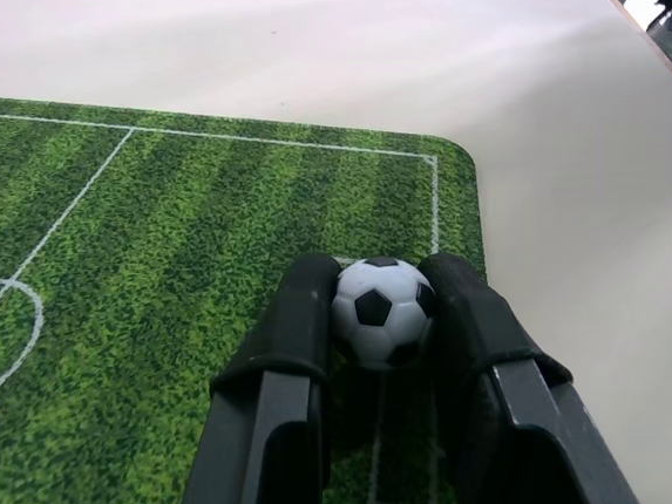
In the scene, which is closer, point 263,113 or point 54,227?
point 54,227

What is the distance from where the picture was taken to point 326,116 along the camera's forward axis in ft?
0.578

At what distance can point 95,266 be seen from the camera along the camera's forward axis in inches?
4.91

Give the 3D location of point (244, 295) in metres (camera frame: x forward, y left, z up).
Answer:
(0.116, 0.023, -0.011)

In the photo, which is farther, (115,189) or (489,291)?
(115,189)

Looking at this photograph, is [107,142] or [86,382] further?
[107,142]

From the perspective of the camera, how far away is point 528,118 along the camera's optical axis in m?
0.174

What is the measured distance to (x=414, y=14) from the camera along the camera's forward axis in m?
0.253

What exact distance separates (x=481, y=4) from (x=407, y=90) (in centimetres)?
11.6

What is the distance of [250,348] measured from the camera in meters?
0.067

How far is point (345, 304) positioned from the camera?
3.32 inches

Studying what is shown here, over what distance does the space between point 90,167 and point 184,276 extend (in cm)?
6.6

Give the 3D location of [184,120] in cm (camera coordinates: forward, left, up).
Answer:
(17.5, 5.7, 5.0)

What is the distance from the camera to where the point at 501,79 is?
0.198 m

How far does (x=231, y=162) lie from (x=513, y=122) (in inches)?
4.11

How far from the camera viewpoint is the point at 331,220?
0.134 meters

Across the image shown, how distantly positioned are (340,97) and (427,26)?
0.091 m

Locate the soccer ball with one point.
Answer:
(379,312)
